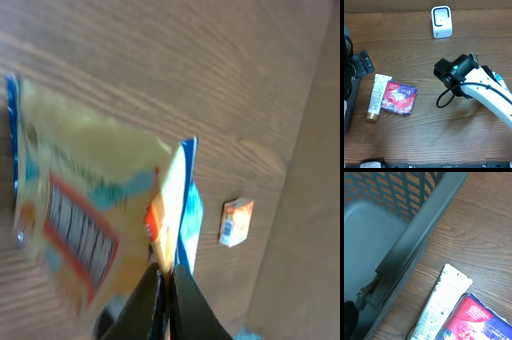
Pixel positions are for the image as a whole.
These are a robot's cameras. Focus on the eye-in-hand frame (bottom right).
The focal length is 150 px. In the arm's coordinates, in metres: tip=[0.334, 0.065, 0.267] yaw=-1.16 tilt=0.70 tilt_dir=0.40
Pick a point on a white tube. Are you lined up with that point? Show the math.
White tube: at (439, 305)
Going straight down, the gripper lands at: (430, 298)
Offset right in the image ≈ 0.020 m
Offset up in the image ≈ -0.015 m
Image right, in the arm's axes = (cos(yaw), sin(yaw)) = (cos(-1.16), sin(-1.16)) = (0.399, -0.917)
Image up, in the arm's axes = (-sin(yaw), cos(yaw)) = (0.917, 0.399)
Move = offset right × image right + offset up × image up = 0.020 × (0.399, -0.917) + (-0.015) × (0.917, 0.399) = (-0.006, -0.024) m
Target = tip + move = (0.334, 0.065) + (-0.006, -0.024) = (0.328, 0.041) m
Length of the move = √((-0.006)² + (-0.024)²) = 0.025 m
Lined up (within 0.02 m)? 0.025 ≥ 0.02, so no
